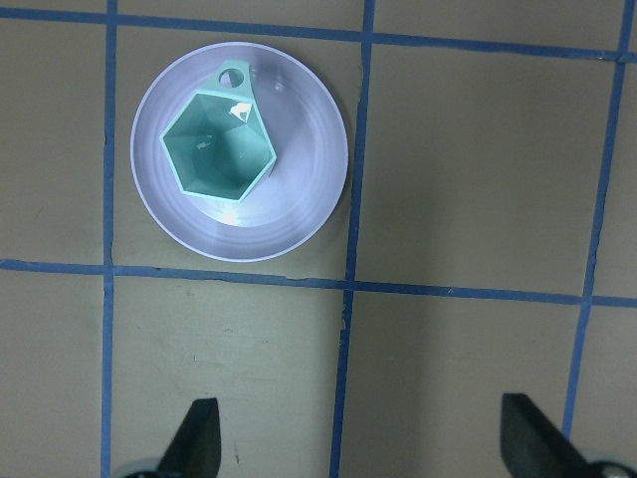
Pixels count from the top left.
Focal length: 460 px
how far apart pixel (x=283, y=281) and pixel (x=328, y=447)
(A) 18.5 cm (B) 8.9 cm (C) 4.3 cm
A
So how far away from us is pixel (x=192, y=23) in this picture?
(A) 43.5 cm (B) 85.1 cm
A
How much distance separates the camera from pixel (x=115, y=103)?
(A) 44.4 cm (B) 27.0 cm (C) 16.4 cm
A
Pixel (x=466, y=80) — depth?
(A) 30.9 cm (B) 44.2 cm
B
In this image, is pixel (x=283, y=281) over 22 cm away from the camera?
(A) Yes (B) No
A
